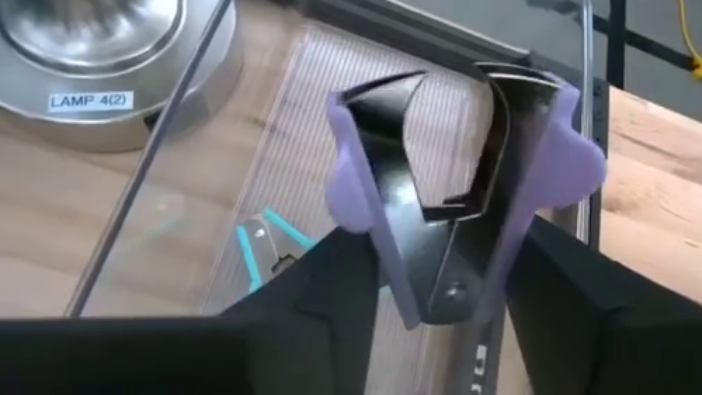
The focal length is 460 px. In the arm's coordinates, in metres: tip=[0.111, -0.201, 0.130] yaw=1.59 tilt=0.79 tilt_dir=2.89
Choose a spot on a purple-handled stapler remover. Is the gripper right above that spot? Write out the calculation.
Purple-handled stapler remover: pixel (393, 182)
Going straight down, the gripper lands at: (442, 221)
Offset right in the image: about -0.019 m
Offset up in the image: about -0.001 m
Image right, in the arm's axes = (cos(yaw), sin(yaw)) = (cos(1.59), sin(1.59)) = (-0.019, 1.000)
Image up, in the arm's axes = (-sin(yaw), cos(yaw)) = (-1.000, -0.019)
Move = offset right * image right + offset up * image up = -0.019 * (-0.019, 1.000) + (-0.001) * (-1.000, -0.019) = (0.001, -0.019) m
Goal = tip + move = (0.111, -0.201) + (0.001, -0.019) = (0.112, -0.220) m
Length of the move = sqrt(0.001^2 + (-0.019)^2) = 0.019 m
Lined up (within 0.02 m)? 0.019 < 0.02, so yes
